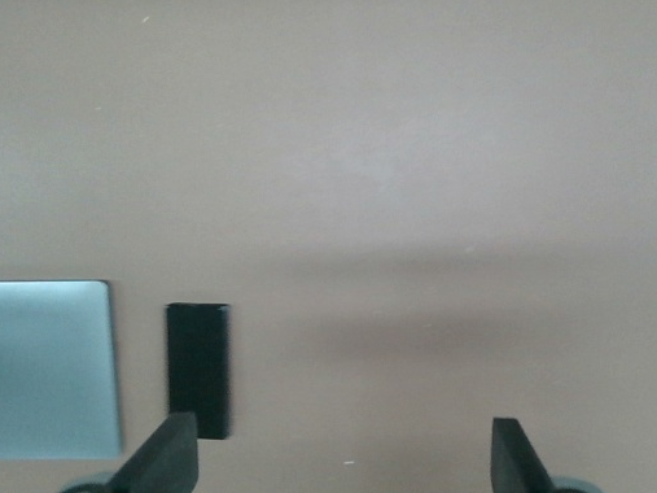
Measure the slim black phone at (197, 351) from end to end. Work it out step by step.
Real span ≈ 15.8 cm
Edges: (197, 303), (199, 437)
Apparent span = √((199 - 197)² + (437 - 303)²) = 134 px
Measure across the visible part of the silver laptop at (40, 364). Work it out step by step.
Real span ≈ 21.1 cm
Edges: (40, 282), (42, 457)
Apparent span = √((42 - 40)² + (457 - 282)²) = 175 px
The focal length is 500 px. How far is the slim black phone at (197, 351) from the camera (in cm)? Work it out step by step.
Depth = focal length × real span / apparent span = 500 × 15.8 / 134 = 59.0 cm
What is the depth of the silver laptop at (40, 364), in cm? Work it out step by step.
Depth = focal length × real span / apparent span = 500 × 21.1 / 175 = 60.3 cm
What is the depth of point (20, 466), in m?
0.598
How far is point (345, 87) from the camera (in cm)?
54.3
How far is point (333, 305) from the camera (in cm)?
56.7
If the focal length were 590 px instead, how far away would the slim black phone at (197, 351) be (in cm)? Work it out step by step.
Depth = focal length × real span / apparent span = 590 × 15.8 / 134 = 69.6 cm
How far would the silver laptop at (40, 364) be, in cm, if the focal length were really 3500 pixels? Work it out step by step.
Depth = focal length × real span / apparent span = 3500 × 21.1 / 175 = 422.0 cm
